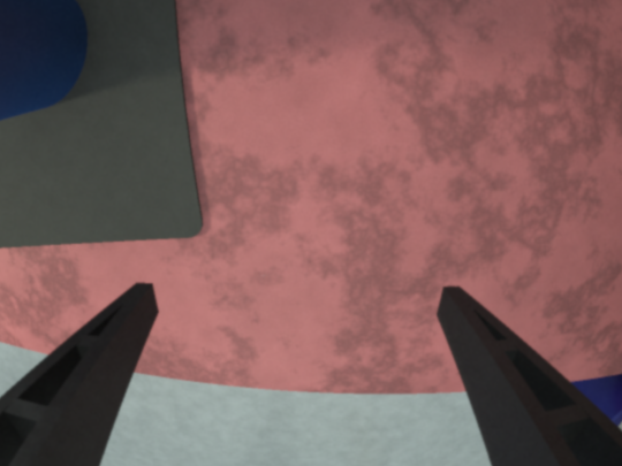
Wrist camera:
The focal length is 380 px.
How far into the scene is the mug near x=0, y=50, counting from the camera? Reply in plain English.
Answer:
Looks like 9.7 centimeters.
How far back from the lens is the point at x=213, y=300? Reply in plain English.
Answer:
Somewhere near 22.4 centimeters.
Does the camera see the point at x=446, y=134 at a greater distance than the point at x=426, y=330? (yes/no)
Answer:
no
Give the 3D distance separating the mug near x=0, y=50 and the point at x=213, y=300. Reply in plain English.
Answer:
About 17.9 centimeters, straight-line.
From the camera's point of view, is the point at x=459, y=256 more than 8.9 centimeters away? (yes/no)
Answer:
yes
